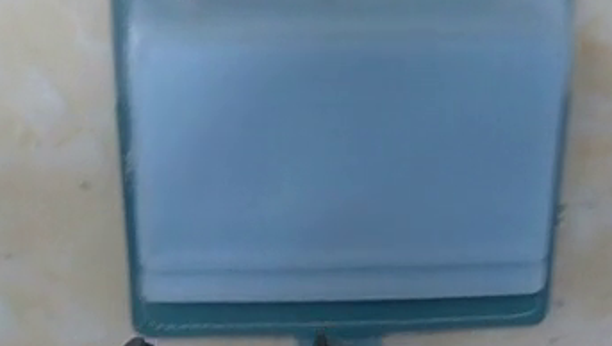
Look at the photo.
How far from the camera would you say the spot at (468,161) is? Answer in centimeters. Roughly is fine. 18
Estimate the distance between the camera and the spot at (316,245). Answer in centimeters. Roughly is fine. 18
What is the distance between the camera and the spot at (527,95)? Answer in centimeters. Roughly is fine. 18
What's the depth of the spot at (514,34) in this frame? Answer in centimeters. Roughly is fine. 17
From this vantage point, how far off is the spot at (425,120)? Answer in centimeters. Roughly is fine. 18
Kindly provide the distance between the spot at (545,307) and the spot at (605,314). Answer in centimeters. Roughly is fine. 2
What depth does the camera see the spot at (605,314) at? Answer in centimeters. Roughly is fine. 20
What's the camera's distance to the spot at (545,307)? Answer in centimeters. Roughly is fine. 19
